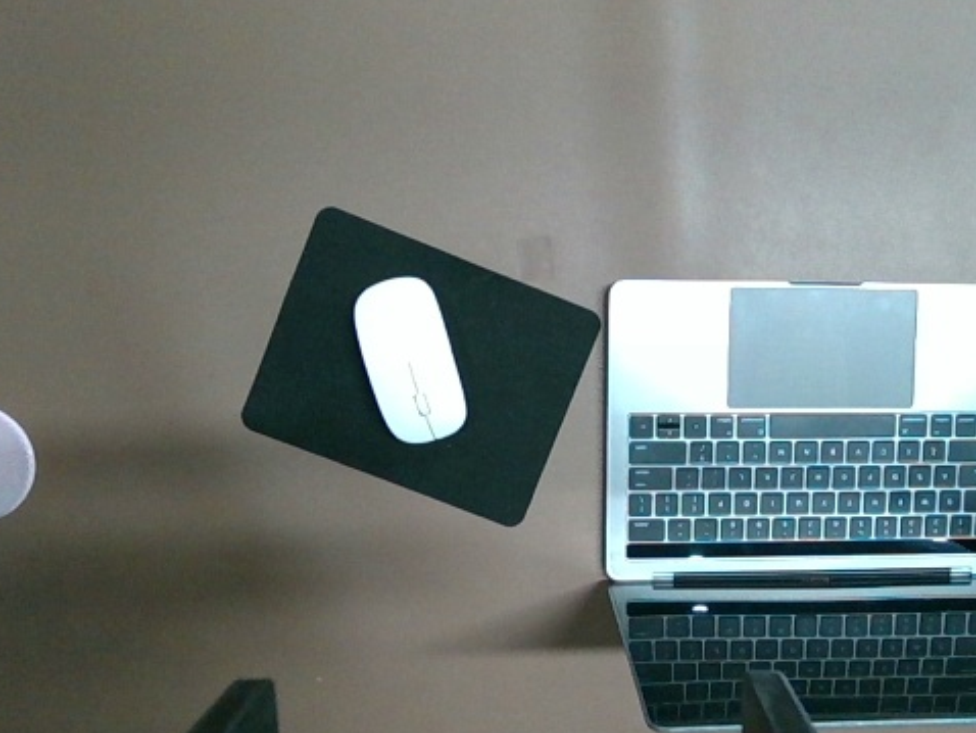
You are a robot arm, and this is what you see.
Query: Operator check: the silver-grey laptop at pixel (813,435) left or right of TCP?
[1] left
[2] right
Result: 2
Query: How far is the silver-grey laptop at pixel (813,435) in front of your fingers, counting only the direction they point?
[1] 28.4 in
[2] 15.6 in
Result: 2
